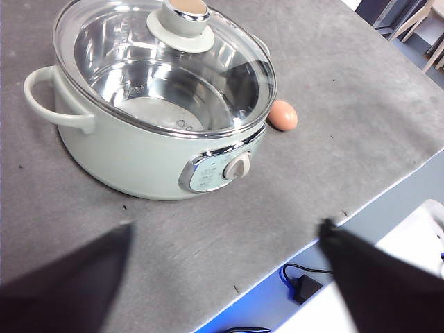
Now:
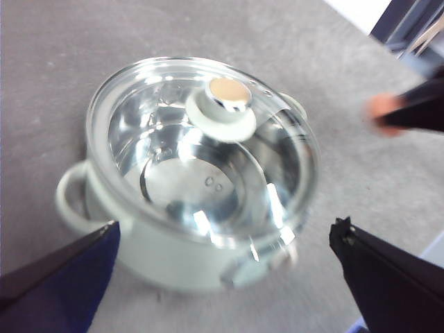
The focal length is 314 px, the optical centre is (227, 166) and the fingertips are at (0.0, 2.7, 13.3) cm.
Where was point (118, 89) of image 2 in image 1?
[85, 13]
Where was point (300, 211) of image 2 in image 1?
[256, 119]
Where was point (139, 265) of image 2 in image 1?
[103, 168]
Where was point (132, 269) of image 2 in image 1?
[99, 178]
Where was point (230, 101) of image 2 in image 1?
[188, 12]
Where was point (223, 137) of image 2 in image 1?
[184, 48]
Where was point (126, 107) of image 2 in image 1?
[94, 34]
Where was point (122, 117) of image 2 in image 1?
[91, 43]
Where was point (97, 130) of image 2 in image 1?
[63, 41]
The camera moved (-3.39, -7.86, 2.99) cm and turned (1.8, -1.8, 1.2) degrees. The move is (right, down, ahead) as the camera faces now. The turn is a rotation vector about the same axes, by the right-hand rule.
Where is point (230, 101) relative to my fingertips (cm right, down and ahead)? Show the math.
Match in image 1: (188, 12)
Lens distortion: small
Without the rotation = (188, 12) rotated by (-1.8, 1.8, -1.2) degrees = (195, 25)
Shift in y = 25 - 101 = -76 px
Pixels from centre = 25 - 166 = -141 px
Depth = (focal length * move down - pixels from centre * move ahead) / shift = (314 * (-7.86) - (-141) * 2.99) / (-76) = (-2468.04 - (-421.59)) / (-76) = -2046.45 / (-76) = 26.9 cm
Right of the camera = (x - centre x) * depth / focal length = (230 - 227) * 26.9 / 314 = 0.3 cm
Down from the camera = (y - centre y) * depth / focal length = (101 - 166) * 26.9 / 314 = -5.6 cm
Offset = (right, down, depth) - fingertips = (0.3, -5.6, 26.9) - (0.0, 2.7, 13.3) = (0.3, -8.3, 13.6) cm
Would closing now pinch that exact spot? no
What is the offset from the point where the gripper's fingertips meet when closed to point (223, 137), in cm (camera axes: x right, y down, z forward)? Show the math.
Match in image 1: (184, 48)
Lens distortion: small
Without the rotation = (184, 48) rotated by (-1.8, 1.8, -1.2) degrees = (192, 60)
Shift in y = 60 - 137 = -77 px
Pixels from centre = 60 - 166 = -106 px
Depth = (focal length * move down - pixels from centre * move ahead) / shift = (314 * (-7.86) - (-106) * 2.99) / (-77) = (-2468.04 - (-316.94)) / (-77) = -2151.1 / (-77) = 27.9 cm
Right of the camera = (x - centre x) * depth / focal length = (223 - 227) * 27.9 / 314 = -0.4 cm
Down from the camera = (y - centre y) * depth / focal length = (137 - 166) * 27.9 / 314 = -2.6 cm
Offset = (right, down, depth) - fingertips = (-0.4, -2.6, 27.9) - (0.0, 2.7, 13.3) = (-0.4, -5.3, 14.6) cm
Would closing now pinch that exact spot? no
